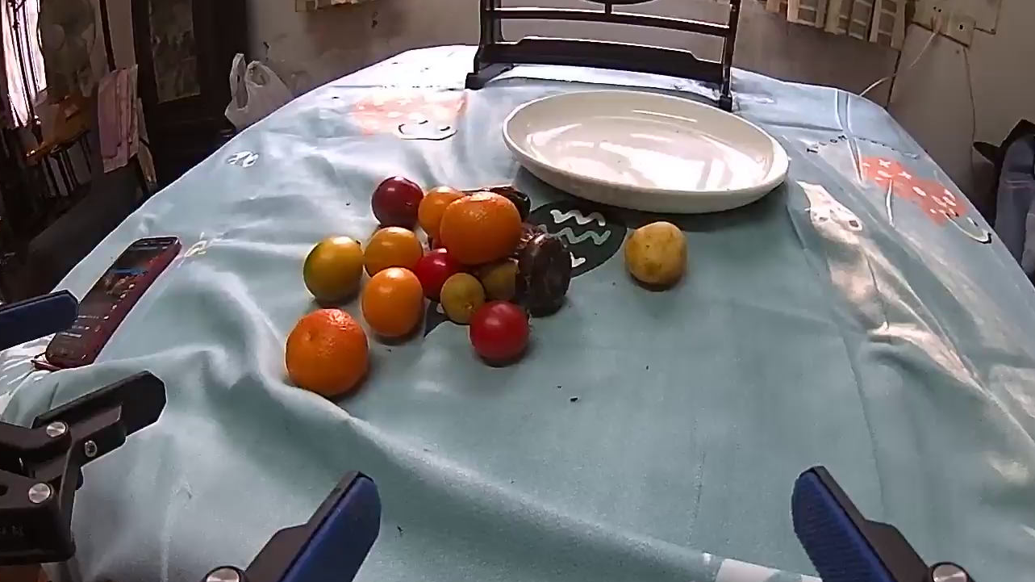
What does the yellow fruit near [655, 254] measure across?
3.9 centimeters.

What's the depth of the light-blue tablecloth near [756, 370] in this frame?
25.1 centimeters.

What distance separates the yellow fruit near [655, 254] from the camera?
28.9 centimeters.

